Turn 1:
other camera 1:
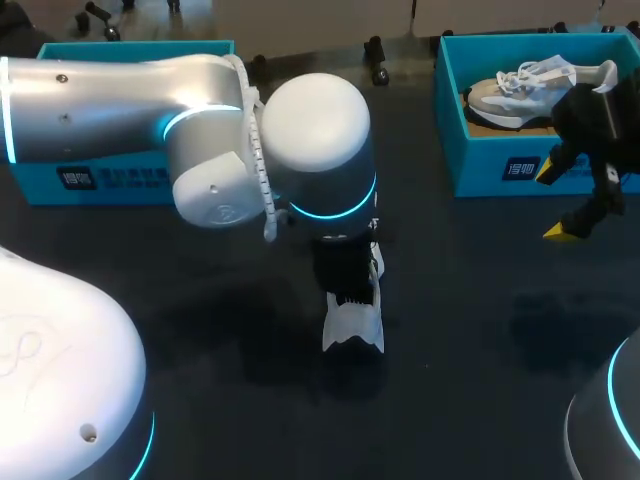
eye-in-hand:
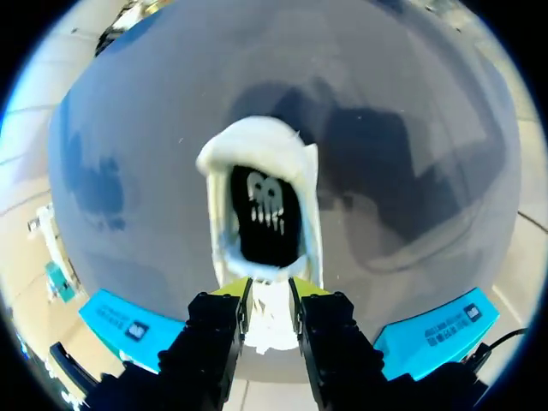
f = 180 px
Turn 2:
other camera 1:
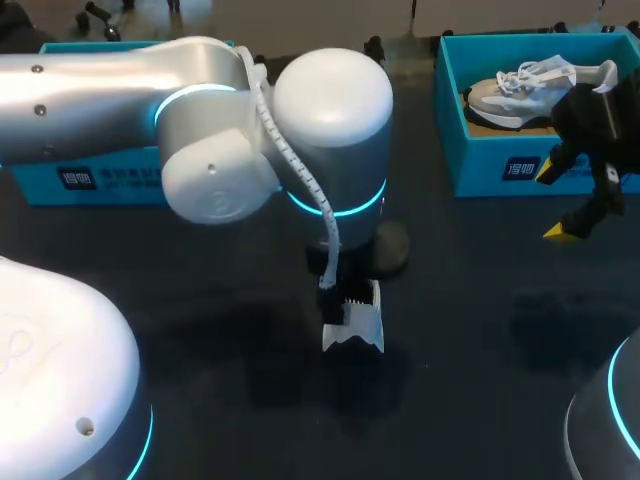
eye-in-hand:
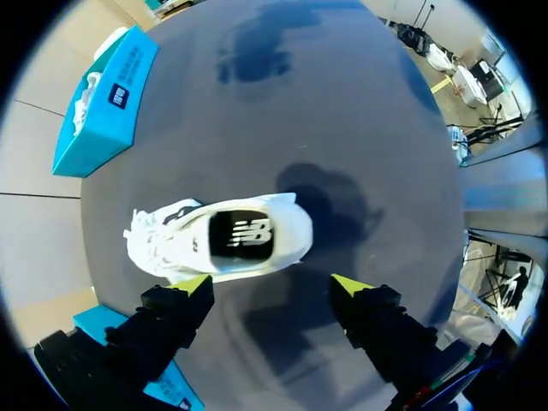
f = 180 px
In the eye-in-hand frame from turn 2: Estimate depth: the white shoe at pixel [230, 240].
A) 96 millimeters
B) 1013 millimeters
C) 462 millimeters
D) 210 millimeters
D) 210 millimeters
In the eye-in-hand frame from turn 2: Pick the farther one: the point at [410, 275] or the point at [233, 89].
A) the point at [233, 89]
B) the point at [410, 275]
A) the point at [233, 89]
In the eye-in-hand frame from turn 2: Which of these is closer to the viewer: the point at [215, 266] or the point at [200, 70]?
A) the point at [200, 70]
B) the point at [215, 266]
B) the point at [215, 266]
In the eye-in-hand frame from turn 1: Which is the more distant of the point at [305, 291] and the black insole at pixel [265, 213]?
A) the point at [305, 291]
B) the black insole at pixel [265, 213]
B) the black insole at pixel [265, 213]
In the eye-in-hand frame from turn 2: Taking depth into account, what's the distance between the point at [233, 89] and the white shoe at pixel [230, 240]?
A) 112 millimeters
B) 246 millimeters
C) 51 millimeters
B) 246 millimeters
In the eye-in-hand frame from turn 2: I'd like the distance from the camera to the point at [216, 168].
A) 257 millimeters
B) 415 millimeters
A) 257 millimeters
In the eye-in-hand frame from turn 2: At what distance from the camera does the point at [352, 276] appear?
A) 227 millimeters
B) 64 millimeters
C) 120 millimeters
A) 227 millimeters
